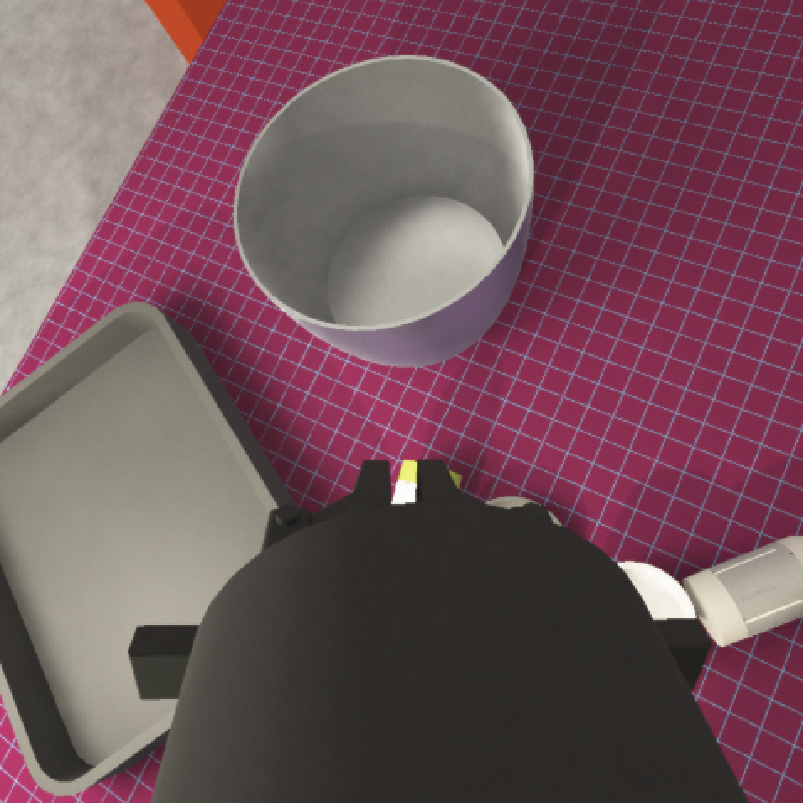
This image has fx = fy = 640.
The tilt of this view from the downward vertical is 19°.
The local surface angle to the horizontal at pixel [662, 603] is 1°.
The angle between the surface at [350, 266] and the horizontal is 0°.
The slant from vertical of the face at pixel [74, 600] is 90°.
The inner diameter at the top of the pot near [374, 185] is 189 mm.
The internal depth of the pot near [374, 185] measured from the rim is 133 mm.
